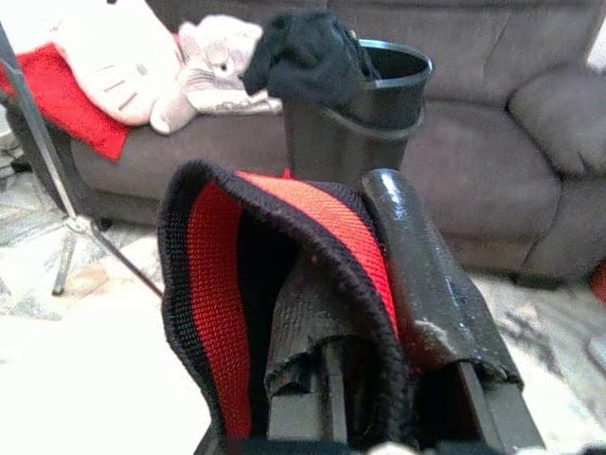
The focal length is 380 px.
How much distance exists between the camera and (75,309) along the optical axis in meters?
1.151

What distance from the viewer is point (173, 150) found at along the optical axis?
1100mm

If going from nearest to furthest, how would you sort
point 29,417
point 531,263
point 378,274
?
point 378,274, point 29,417, point 531,263

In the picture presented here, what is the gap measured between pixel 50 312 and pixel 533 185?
140.0 cm

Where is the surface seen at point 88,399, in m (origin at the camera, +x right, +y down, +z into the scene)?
(-0.527, 0.425, 0.935)

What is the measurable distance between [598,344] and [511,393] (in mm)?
1247

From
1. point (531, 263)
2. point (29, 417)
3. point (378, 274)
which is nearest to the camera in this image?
point (378, 274)

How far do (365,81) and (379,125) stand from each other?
78mm

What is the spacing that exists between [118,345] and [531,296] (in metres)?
1.252

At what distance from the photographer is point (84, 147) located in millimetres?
1134

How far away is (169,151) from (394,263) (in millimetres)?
1136

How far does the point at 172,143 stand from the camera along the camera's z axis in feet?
3.613

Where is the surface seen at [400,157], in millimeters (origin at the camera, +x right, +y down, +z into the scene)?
(183, -129, 713)

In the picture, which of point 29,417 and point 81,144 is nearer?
point 29,417

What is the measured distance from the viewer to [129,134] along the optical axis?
1.112 meters

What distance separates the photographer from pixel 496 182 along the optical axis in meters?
0.959

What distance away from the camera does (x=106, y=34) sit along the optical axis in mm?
999

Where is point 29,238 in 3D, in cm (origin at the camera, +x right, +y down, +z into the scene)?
(-102.2, 4.3, 141.9)

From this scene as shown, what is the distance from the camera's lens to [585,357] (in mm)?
1030

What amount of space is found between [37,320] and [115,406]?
41.2cm

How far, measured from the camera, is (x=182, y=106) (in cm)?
109.6

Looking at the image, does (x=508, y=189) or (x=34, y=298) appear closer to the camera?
(x=508, y=189)

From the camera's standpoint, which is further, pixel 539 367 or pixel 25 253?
pixel 25 253
